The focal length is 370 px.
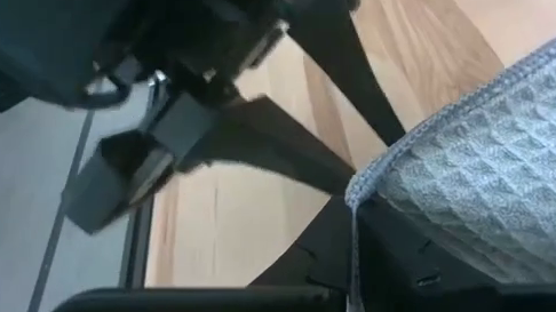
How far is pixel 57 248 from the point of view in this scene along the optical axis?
5.974 ft

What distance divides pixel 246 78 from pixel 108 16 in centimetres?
21.1

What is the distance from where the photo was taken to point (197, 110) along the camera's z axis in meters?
0.129

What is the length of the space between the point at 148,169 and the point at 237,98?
1.79 inches

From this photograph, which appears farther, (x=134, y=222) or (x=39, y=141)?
(x=39, y=141)

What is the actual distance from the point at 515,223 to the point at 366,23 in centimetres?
17.9

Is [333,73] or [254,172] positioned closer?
[333,73]

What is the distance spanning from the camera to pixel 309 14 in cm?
11.5

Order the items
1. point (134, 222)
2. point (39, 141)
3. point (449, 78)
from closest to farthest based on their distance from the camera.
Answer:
point (449, 78) < point (134, 222) < point (39, 141)

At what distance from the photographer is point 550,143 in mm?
119

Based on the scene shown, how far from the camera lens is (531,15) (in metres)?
0.185

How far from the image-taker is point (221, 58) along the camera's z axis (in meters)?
0.127

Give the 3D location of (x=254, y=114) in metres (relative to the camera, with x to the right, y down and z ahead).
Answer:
(-0.008, -0.015, 0.135)

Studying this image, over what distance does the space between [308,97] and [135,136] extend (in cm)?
12.4

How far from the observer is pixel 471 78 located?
0.185 m

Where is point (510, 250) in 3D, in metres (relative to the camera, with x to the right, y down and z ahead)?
(0.071, 0.029, 0.108)

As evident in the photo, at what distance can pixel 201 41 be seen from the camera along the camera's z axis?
12.3 cm

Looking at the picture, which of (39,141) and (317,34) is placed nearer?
(317,34)

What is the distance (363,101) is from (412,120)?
2.88 inches

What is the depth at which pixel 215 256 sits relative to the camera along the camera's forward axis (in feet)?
0.704

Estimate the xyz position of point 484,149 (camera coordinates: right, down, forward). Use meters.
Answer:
(0.069, -0.002, 0.118)

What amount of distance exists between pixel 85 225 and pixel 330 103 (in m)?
0.144

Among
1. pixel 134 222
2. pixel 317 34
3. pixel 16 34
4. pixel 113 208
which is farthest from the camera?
pixel 134 222
